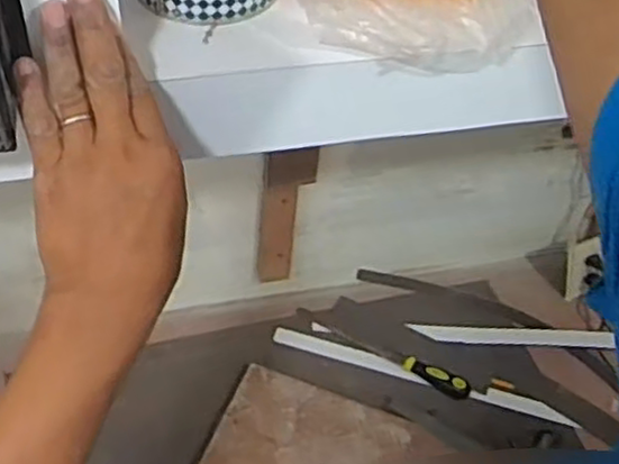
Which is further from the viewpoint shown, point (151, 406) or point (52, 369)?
point (151, 406)

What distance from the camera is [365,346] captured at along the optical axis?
1.288 m

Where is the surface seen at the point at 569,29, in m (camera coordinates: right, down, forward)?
(0.103, -0.081, 0.317)

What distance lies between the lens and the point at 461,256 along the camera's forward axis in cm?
132.5

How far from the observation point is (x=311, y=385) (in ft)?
3.972

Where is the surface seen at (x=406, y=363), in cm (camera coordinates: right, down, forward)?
(15.3, 20.9, 125.6)

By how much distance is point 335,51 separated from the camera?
0.507 m

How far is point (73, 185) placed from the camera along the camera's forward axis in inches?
16.32

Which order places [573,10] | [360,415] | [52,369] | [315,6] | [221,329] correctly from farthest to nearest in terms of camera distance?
[221,329], [360,415], [315,6], [52,369], [573,10]

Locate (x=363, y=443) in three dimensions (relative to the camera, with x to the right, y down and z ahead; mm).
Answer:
(77, 303, 1130)

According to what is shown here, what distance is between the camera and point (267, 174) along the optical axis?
1.111 m

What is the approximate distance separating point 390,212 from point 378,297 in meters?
0.150

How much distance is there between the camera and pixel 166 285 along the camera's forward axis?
0.435 meters

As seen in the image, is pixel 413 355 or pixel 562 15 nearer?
pixel 562 15

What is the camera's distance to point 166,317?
1268 mm

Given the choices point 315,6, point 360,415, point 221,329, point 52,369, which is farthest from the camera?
point 221,329

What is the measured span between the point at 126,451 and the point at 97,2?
0.818 metres

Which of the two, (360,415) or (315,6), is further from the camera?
(360,415)

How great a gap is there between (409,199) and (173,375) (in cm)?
47.0

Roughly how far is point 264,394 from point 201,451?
0.420 feet

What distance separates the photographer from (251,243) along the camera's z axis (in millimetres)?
1247

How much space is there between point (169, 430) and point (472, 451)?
1.472ft

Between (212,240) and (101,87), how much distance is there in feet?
2.720
